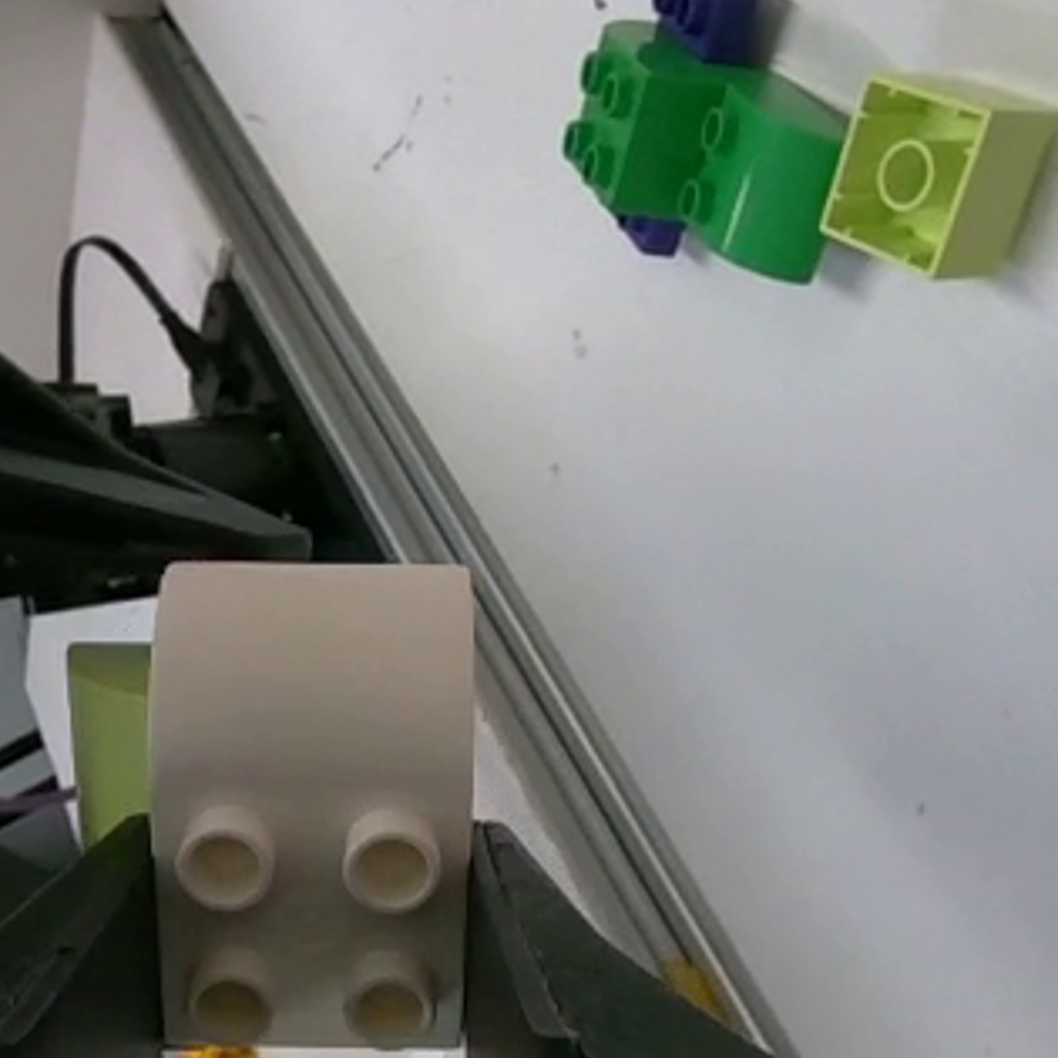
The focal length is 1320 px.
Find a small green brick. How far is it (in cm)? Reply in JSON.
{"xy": [938, 169], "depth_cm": 24.8}
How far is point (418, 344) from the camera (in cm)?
47.0
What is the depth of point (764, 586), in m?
0.338
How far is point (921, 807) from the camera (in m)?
0.305
